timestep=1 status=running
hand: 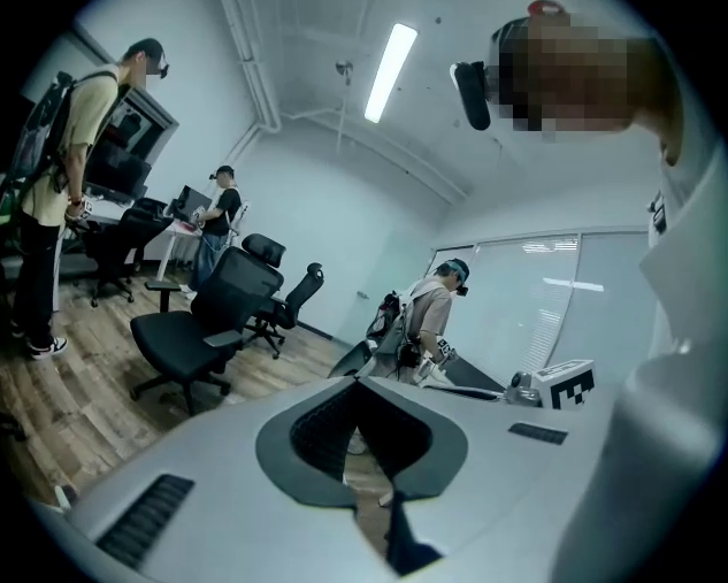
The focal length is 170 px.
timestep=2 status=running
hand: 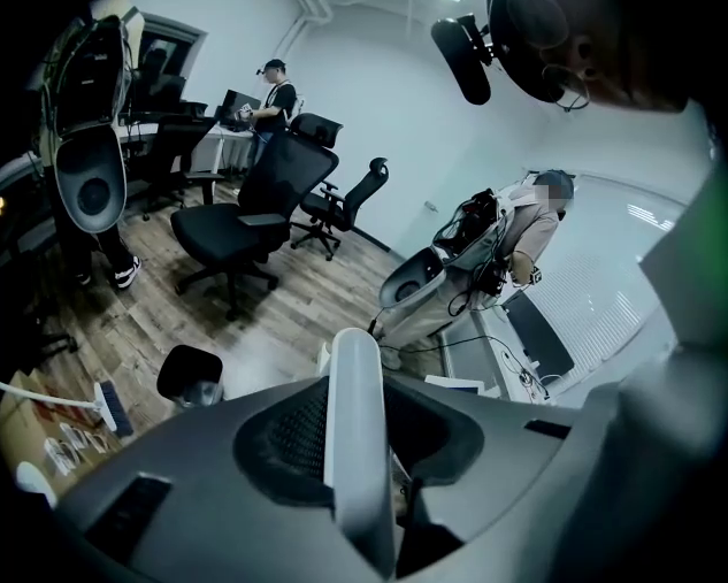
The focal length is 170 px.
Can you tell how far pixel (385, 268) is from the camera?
2.46 m

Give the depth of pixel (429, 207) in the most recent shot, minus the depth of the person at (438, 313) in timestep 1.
1.36 m

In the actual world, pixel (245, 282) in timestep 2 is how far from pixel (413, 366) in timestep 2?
1.52 m

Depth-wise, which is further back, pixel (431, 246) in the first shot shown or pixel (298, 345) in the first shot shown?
pixel (431, 246) in the first shot shown

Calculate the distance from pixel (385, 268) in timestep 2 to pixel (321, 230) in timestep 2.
1.05 m

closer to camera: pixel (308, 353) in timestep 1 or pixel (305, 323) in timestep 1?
pixel (308, 353) in timestep 1

